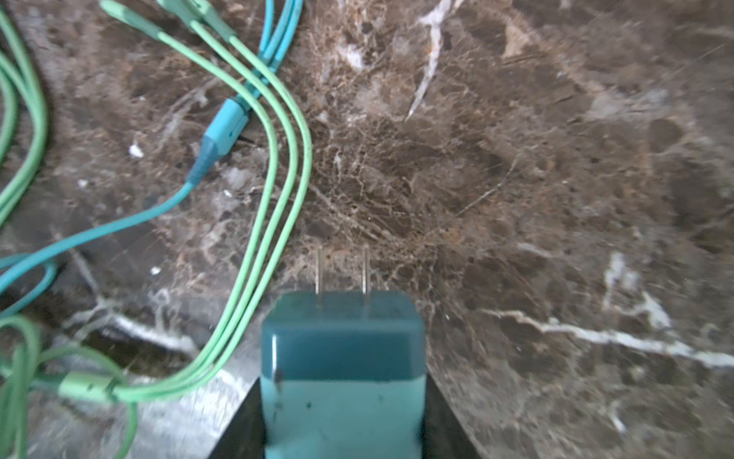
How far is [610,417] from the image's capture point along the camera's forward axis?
166mm

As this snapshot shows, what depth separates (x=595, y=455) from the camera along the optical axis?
16.6 centimetres

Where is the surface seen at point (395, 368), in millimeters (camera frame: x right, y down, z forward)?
(7, 31, 75)

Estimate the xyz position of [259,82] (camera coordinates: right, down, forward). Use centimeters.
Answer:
(-4.9, -6.2, 13.1)

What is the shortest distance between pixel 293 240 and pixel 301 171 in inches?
1.27

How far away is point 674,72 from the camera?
0.158 m

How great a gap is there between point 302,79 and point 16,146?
148 millimetres

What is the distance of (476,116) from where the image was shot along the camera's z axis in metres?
0.152

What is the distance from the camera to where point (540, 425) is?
0.163 metres

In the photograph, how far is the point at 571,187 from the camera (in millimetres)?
157

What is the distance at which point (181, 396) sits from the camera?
5.91 inches

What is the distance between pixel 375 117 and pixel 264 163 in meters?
0.059

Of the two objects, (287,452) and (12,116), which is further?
(12,116)

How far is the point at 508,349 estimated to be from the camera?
0.160 metres

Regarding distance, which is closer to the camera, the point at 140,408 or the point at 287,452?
the point at 287,452

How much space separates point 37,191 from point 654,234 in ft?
1.017

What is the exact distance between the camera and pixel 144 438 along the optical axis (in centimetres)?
15.1

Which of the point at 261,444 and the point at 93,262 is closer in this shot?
the point at 261,444

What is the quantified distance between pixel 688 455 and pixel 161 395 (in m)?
0.261

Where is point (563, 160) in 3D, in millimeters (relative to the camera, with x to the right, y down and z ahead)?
(96, -32, 156)

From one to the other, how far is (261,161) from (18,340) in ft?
0.502
